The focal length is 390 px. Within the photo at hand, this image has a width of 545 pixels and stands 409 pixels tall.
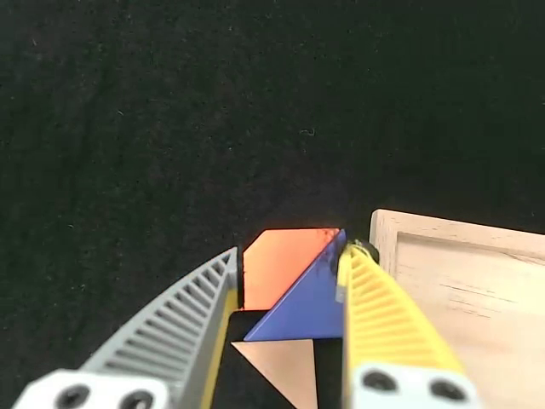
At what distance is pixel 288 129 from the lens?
0.625ft

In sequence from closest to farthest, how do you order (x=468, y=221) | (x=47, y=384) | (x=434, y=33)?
(x=47, y=384) < (x=468, y=221) < (x=434, y=33)

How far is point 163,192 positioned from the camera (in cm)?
17.8

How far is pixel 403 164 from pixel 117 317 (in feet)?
0.486

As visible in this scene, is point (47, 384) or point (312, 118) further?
point (312, 118)

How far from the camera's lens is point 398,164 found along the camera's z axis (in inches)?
7.45

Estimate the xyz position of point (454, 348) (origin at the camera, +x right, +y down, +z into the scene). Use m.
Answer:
(0.082, 0.064, 0.167)

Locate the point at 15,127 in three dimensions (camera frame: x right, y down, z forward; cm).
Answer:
(-11.6, -3.4, 18.3)

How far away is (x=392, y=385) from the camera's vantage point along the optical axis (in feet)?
0.243

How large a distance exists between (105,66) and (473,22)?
7.78 inches

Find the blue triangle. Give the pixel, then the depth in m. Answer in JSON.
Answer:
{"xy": [308, 302], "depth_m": 0.161}

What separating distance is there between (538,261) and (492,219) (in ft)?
0.089

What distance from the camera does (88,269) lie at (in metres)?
0.167

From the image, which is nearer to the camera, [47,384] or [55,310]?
[47,384]

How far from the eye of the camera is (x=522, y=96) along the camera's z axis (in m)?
0.203

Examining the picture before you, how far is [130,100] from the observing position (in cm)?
19.0

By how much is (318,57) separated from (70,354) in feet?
0.589

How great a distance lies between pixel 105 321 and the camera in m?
0.162
